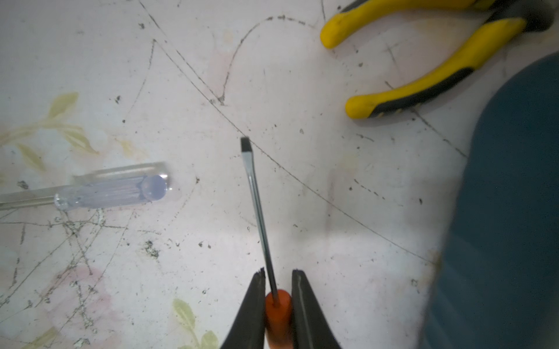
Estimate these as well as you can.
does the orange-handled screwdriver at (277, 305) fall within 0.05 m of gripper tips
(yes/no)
yes
